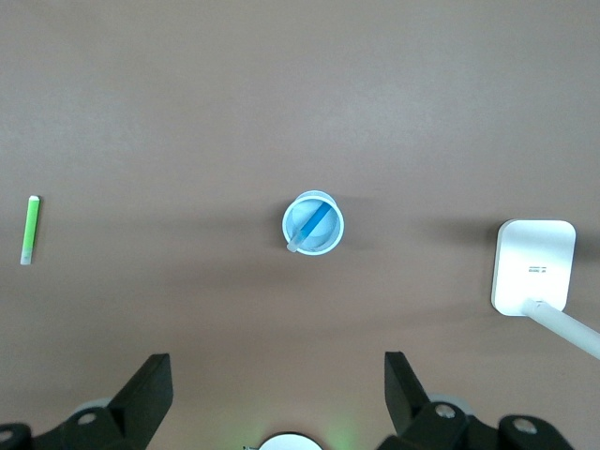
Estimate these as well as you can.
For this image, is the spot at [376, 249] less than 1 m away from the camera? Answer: Yes
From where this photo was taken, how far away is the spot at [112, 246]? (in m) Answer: 0.66
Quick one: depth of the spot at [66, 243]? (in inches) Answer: 26
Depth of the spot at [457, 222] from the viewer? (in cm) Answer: 62
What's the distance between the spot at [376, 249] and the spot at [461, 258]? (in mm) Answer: 149
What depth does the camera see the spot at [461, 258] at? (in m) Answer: 0.63
